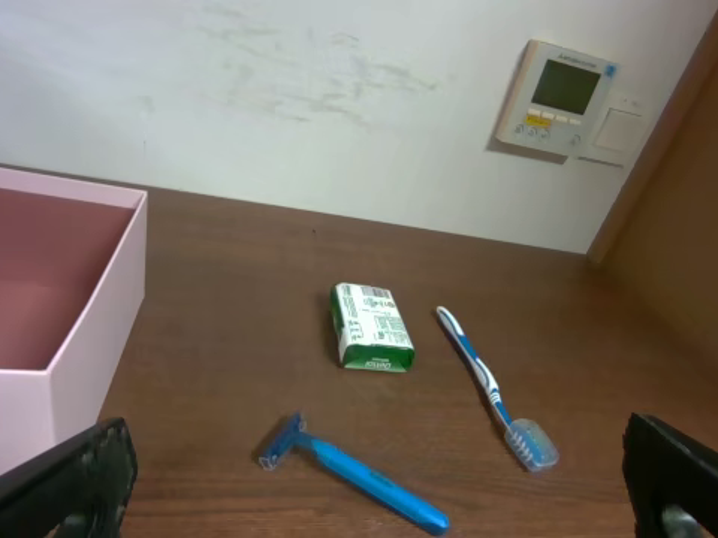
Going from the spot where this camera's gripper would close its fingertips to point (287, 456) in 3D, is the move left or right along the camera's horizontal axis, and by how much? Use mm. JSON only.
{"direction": "left", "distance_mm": 45}

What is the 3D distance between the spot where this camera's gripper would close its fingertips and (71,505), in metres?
0.051

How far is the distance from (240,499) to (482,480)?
0.516 ft

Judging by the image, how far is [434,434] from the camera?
34.7cm

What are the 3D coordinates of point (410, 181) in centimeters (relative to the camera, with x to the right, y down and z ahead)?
(6.9, -11.7, 64.7)

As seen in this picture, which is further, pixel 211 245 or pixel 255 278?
pixel 211 245

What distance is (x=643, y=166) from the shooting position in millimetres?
696

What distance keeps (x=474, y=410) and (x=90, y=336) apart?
0.274 meters

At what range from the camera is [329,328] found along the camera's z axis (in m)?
0.427

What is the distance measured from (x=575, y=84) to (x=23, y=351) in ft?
2.055

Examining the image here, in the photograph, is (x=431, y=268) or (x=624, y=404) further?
(x=431, y=268)

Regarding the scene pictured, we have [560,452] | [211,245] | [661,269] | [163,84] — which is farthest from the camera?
[661,269]

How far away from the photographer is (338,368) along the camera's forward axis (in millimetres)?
383

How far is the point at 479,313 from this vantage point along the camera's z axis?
51.7 centimetres

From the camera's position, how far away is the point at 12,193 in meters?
0.338

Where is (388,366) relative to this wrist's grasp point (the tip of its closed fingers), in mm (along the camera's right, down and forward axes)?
(22, 44, 292)

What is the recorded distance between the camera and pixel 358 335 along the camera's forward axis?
1.244 ft

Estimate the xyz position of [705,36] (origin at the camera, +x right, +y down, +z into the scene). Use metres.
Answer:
(0.451, -0.303, 0.617)

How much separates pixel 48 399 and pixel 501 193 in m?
0.607

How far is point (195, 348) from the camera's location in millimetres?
361

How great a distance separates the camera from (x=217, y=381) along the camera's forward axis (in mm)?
338

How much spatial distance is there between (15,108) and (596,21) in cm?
67.1

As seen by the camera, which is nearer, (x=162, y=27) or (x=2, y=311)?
(x=2, y=311)

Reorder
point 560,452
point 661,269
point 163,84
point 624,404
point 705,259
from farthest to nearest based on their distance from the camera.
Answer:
point 661,269 > point 705,259 > point 163,84 > point 624,404 > point 560,452

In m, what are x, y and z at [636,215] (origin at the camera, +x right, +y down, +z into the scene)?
(0.412, -0.079, 0.709)

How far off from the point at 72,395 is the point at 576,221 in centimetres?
70.1

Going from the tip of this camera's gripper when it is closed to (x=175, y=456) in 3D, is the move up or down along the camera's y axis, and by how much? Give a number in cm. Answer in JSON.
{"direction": "down", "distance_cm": 7.4}
